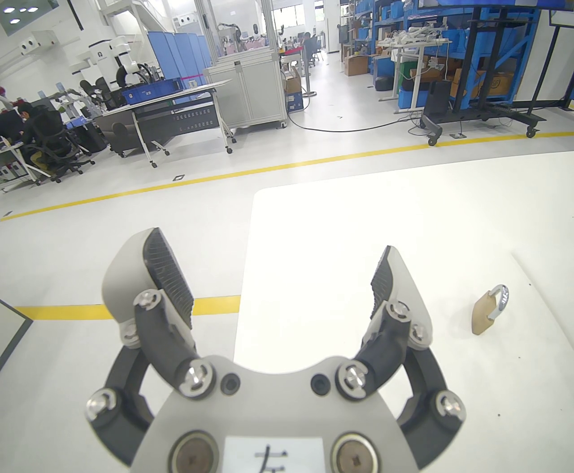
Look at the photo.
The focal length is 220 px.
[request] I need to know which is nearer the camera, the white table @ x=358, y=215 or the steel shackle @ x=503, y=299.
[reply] The steel shackle.
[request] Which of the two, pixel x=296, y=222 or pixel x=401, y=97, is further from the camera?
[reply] Pixel x=401, y=97.
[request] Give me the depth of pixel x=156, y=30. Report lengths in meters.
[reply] 4.24 metres.
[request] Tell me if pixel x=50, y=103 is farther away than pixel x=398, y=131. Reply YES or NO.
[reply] YES.
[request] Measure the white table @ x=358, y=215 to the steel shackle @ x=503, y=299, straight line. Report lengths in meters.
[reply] 0.24 metres.
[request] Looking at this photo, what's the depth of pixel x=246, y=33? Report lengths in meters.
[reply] 2.64 metres.
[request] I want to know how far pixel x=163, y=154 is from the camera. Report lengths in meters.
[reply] 2.94 metres.
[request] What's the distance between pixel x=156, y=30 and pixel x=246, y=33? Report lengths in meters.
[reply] 3.27 metres.
